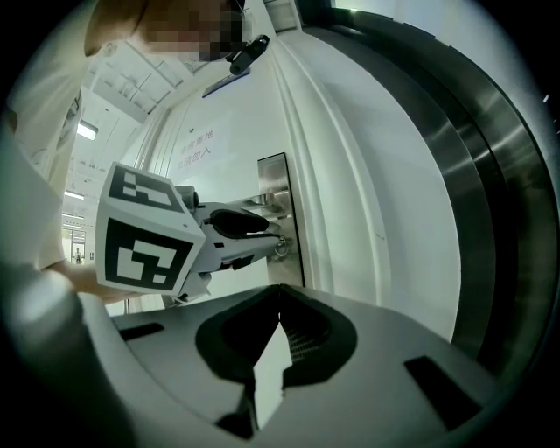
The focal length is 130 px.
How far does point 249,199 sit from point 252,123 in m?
0.28

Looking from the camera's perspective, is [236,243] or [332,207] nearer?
[236,243]

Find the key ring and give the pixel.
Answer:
(280,248)

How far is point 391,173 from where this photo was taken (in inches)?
7.39

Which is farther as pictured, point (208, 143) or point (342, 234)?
point (208, 143)

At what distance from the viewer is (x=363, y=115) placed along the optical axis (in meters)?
0.21

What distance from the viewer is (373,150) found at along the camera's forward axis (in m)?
0.20

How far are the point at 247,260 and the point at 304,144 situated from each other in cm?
23.1

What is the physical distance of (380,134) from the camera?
7.90 inches

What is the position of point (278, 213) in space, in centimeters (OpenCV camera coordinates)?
(-0.3, -1.8, 25.7)

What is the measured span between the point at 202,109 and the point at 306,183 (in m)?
0.65

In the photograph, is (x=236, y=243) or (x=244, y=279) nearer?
(x=236, y=243)

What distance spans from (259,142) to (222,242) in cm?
29.0

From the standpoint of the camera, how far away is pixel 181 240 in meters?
0.07

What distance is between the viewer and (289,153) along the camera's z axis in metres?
0.28

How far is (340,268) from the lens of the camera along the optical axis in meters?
0.18

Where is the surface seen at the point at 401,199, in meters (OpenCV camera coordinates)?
(0.207, -0.038, 0.178)

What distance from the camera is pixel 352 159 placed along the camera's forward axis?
185 mm
